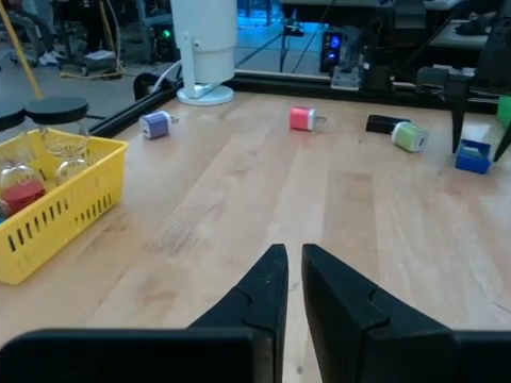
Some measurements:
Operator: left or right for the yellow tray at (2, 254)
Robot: left
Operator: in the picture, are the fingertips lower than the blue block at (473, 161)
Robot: yes
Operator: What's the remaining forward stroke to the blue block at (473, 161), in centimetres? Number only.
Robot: 29.8
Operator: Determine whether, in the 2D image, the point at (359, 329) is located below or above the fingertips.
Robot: below
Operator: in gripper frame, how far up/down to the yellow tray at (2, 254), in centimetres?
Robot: down by 5.8
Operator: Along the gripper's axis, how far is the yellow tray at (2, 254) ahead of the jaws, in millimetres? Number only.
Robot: 100
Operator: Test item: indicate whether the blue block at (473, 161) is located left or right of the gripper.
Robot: right
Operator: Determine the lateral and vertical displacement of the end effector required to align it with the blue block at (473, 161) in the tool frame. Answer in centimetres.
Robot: right by 24.1, then down by 4.5
